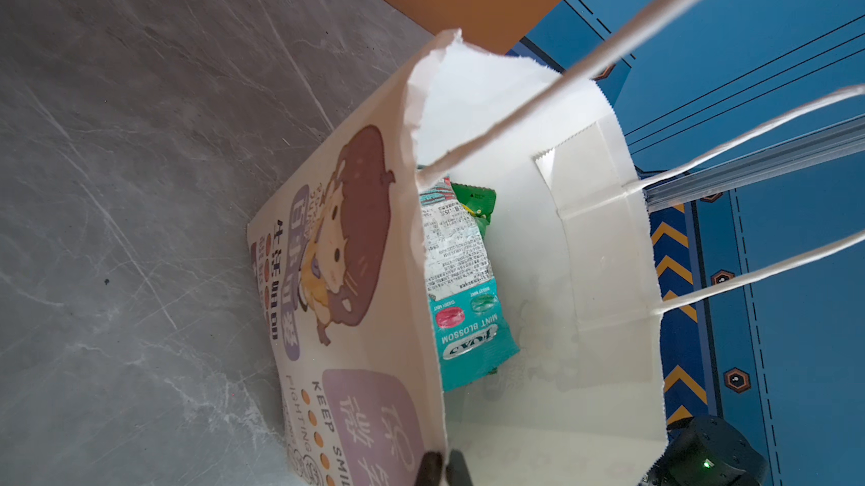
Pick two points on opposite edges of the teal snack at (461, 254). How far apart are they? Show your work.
Real size ≈ 13.2 cm
Edges: (449, 184), (482, 376)
Apparent size = √((482 − 449)² + (376 − 184)²) = 195 px
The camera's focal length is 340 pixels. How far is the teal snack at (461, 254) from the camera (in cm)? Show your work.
Depth = focal length × real size / apparent size = 340 × 13.2 / 195 = 23.0 cm
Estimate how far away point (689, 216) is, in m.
0.86
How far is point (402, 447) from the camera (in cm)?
11.2
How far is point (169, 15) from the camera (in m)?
0.30
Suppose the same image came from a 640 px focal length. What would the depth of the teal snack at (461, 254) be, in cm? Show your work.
Depth = focal length × real size / apparent size = 640 × 13.2 / 195 = 43.3 cm
